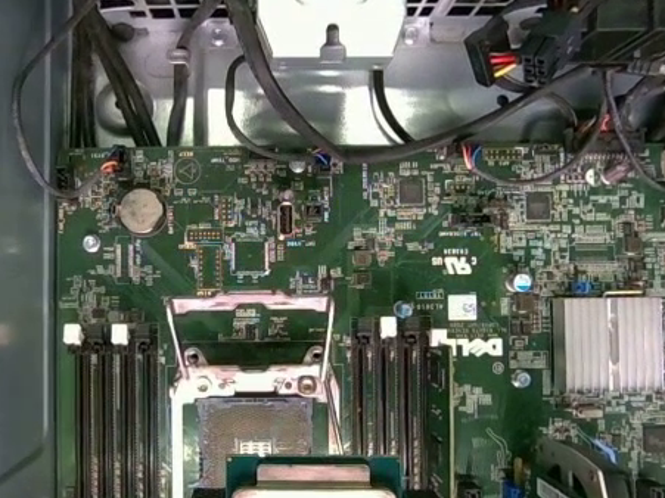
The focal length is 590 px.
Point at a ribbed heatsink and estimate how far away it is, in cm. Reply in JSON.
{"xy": [606, 342], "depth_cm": 25.2}
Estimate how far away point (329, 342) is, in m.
0.252
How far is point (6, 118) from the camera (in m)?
0.222
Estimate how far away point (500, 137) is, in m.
0.279
